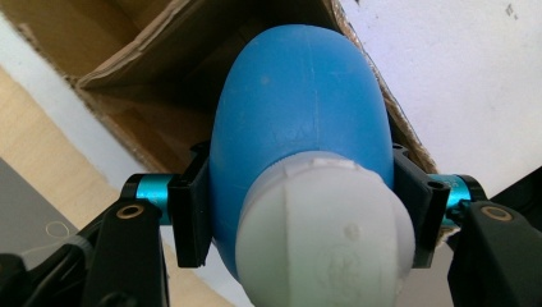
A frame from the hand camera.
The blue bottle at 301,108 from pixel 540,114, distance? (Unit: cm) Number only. 34
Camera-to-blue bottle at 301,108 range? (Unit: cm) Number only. 8
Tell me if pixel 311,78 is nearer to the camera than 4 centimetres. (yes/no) no
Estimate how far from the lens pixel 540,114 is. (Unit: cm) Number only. 29
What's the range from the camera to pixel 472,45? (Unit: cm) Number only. 27
